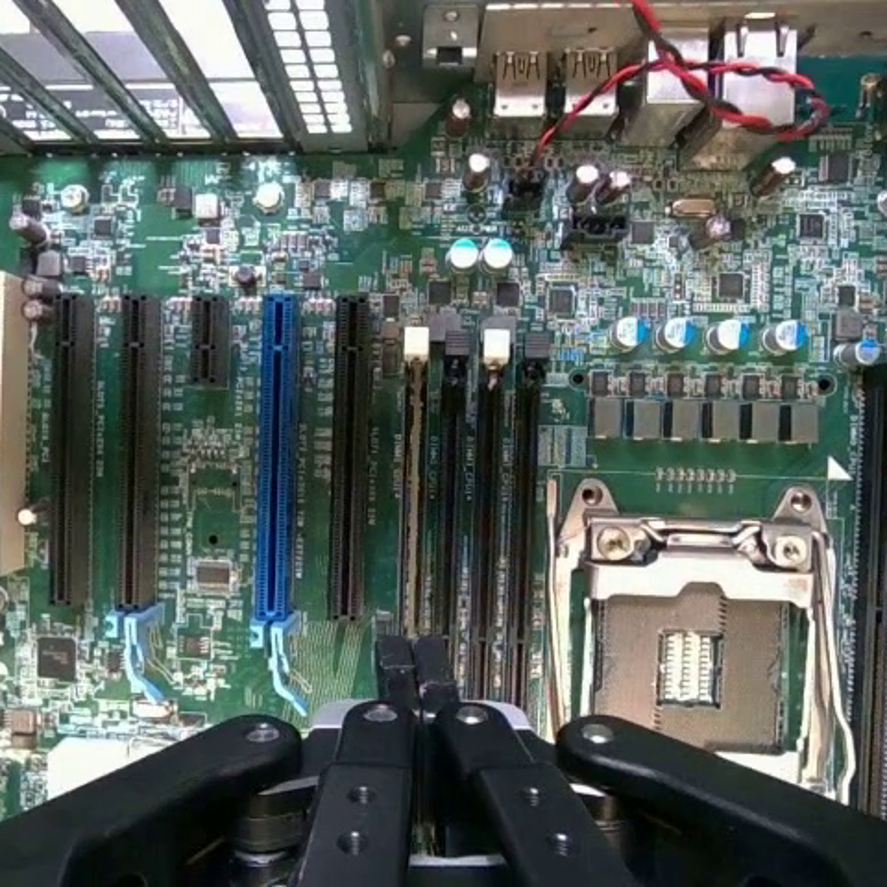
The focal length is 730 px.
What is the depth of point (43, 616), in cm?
21.6
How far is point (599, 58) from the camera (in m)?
0.183
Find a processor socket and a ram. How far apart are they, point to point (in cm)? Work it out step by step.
Processor socket: at (686, 647), depth: about 19.8 cm
Ram: at (413, 498), depth: about 20.3 cm
Difference in the image plane: about 8.5 cm
Depth difference = 20.3 - 19.8 = 0.5 cm
Straight-line distance = sqrt(difference in the image plane^2 + depth difference^2) = sqrt(8.5^2 + 0.5^2) = 8.5 cm
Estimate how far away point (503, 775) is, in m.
0.090
